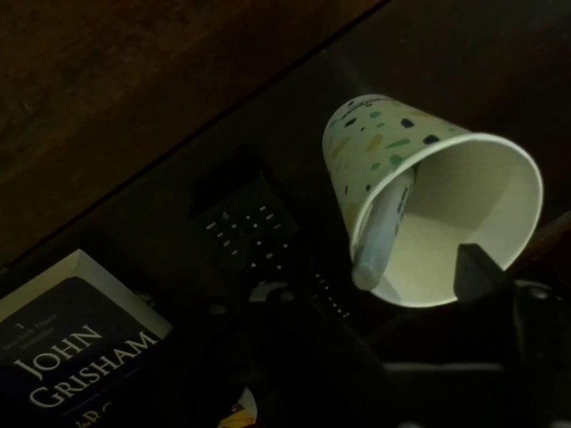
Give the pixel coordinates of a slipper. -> not visible
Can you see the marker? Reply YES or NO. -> YES
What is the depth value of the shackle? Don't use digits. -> shackle not visible
